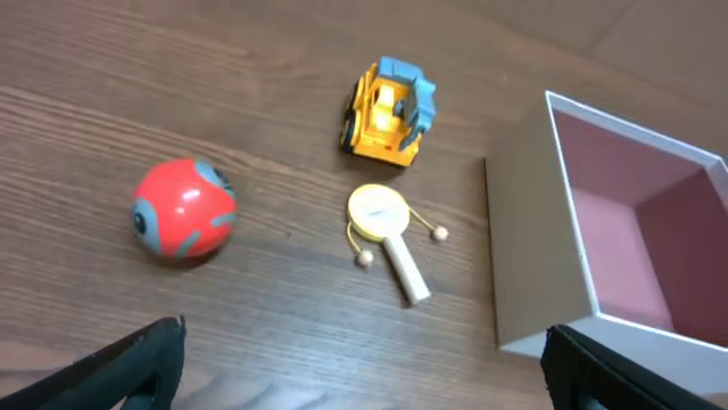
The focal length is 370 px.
Does a forward move of 4 inches take the gripper's fingertips past the yellow toy truck?
Answer: no
Is the red ball down or up from the yellow toy truck as it appears in the image?
Answer: down
In the wrist camera image, does the red ball need to be moved right or left to be at the yellow toy truck?
Answer: right
If the gripper were moved 2.3 inches forward, would its fingertips stop short of the red ball?
Answer: yes
